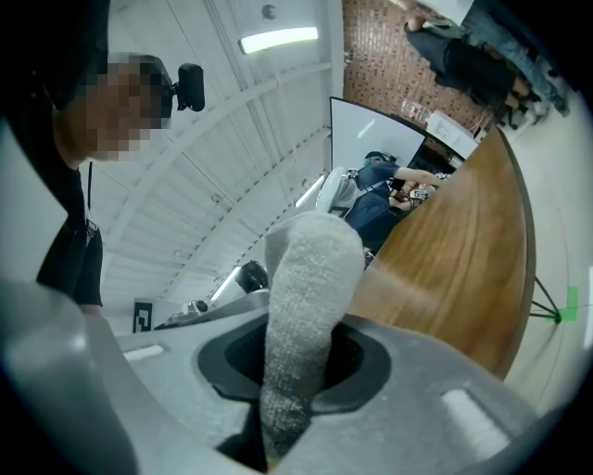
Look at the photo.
Query: depth of the spot at pixel (271, 190)
A rough figure will do.
Result: The spot at pixel (271, 190) sits about 3.1 m away.
Query: What is the true 3D distance from the spot at pixel (208, 131) to the cloth @ (301, 305)? A rough figure will do.
Result: It's about 2.2 m.
Query: Estimate how far from the lens the spot at pixel (174, 247) is. A rough figure will do.
Result: 1.9 m.
